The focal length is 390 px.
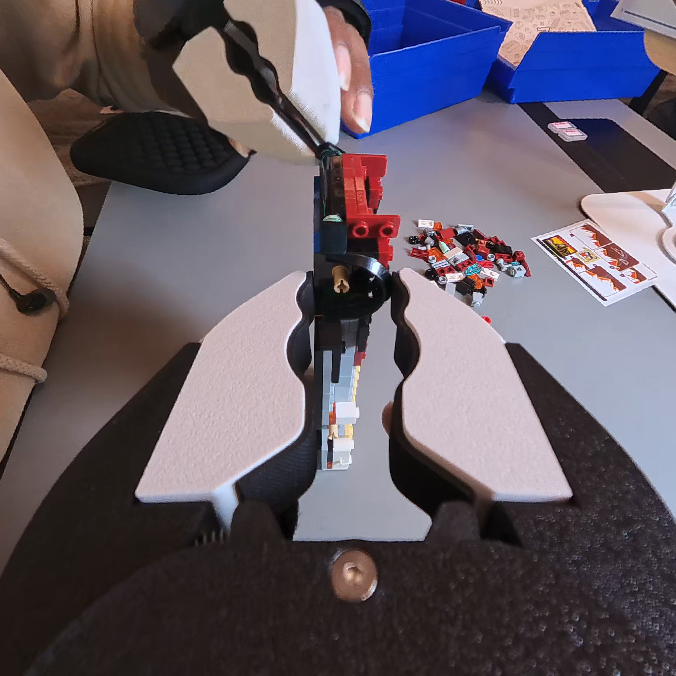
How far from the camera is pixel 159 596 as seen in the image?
0.052m

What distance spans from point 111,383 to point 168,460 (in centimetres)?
24.0

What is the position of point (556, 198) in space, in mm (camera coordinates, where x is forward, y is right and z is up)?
(429, 255, 164)

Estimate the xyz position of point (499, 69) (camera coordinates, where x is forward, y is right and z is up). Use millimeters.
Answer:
(552, 250, 415)

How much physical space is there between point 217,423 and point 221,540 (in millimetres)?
19

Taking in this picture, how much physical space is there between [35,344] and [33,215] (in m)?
0.093

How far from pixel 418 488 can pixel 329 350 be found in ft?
0.232

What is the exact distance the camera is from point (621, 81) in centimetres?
57.9

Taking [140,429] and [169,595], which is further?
[140,429]

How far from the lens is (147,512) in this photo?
0.212 feet

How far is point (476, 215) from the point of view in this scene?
0.404 meters

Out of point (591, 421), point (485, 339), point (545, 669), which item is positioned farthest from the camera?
point (485, 339)

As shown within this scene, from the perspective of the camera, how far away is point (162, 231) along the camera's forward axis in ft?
1.209

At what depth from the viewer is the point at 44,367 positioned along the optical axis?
0.282m

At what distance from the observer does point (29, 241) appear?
27.2 centimetres

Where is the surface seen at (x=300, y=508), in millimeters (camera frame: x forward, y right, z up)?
(237, -20, -95)

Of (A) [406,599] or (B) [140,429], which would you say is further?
(B) [140,429]

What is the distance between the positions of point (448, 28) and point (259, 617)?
0.762 metres

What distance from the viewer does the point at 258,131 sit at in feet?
0.466

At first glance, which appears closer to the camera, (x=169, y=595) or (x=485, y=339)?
(x=169, y=595)

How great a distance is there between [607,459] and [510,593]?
0.033m

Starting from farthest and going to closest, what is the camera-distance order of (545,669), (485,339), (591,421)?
1. (485,339)
2. (591,421)
3. (545,669)

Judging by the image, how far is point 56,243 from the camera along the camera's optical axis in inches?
11.76
